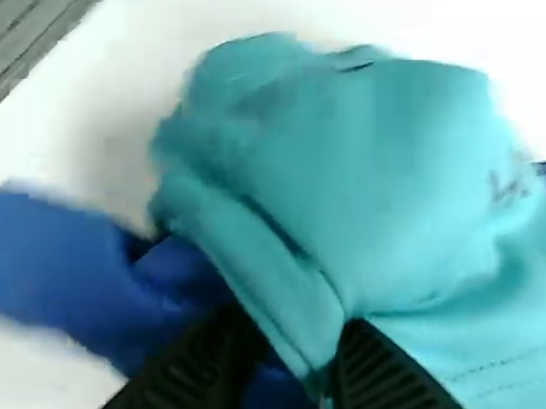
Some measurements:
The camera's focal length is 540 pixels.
Prompt: Less than 200 mm between the lens and point column 309, row 25?
Response: No.

Prompt: camera to point column 438, row 403 distance pls
Answer in a sentence.
Response: From the lens, point column 438, row 403 is about 93 mm away.

Prompt: What's the z-distance of point column 56, row 356 from the camera? Answer in a sentence.
Response: The camera's distance to point column 56, row 356 comes out to 324 mm.

Prompt: How far back from the lens is point column 80, row 26? Answer in a sentence.
Response: Point column 80, row 26 sits 374 mm from the camera.

Prompt: What is the distance between the camera and point column 441, row 60? Answer in a sentence.
Response: In camera coordinates, point column 441, row 60 has a depth of 336 mm.

